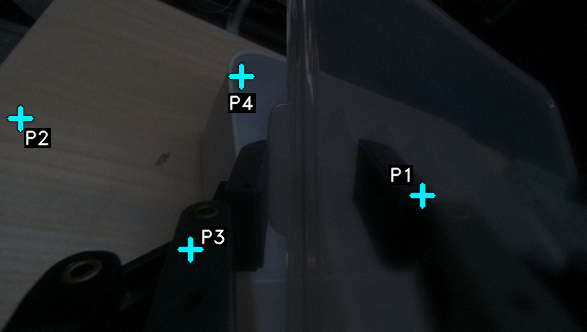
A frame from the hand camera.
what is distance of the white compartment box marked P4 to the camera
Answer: Maybe 237 millimetres.
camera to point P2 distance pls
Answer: It's about 190 millimetres away.
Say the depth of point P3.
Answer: The depth is 60 millimetres.
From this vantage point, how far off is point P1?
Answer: 75 millimetres or so.
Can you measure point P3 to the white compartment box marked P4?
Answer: 198 millimetres
